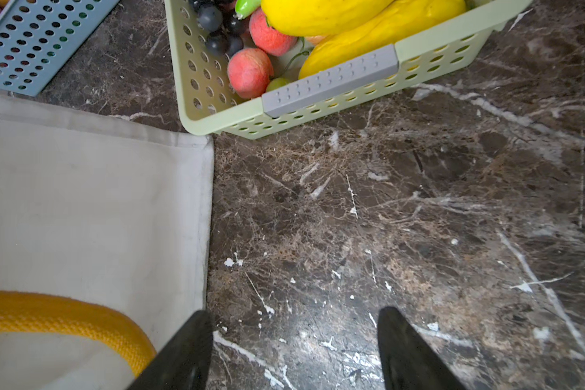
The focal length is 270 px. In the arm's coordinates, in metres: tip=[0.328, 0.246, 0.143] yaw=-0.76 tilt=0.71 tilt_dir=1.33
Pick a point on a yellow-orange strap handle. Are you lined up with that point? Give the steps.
Yellow-orange strap handle: at (17, 315)
Going straight down, the gripper lands at: (357, 259)
Gap right in the image ≈ -0.137 m
Gap up in the image ≈ -0.010 m
Image right, in the arm's axes = (cos(yaw), sin(yaw)) = (cos(-0.76), sin(-0.76)) = (0.725, -0.689)
Image up, in the arm's axes = (-sin(yaw), cos(yaw)) = (0.689, 0.725)
Move = gap right * image right + gap up * image up = -0.137 * (0.725, -0.689) + (-0.010) * (0.689, 0.725) = (-0.106, 0.087) m
Goal = tip + move = (0.328, 0.246) + (-0.106, 0.087) = (0.222, 0.333) m
Length of the move = sqrt((-0.106)^2 + 0.087^2) = 0.137 m
Lined up (within 0.02 m)? 0.137 >= 0.02, so no
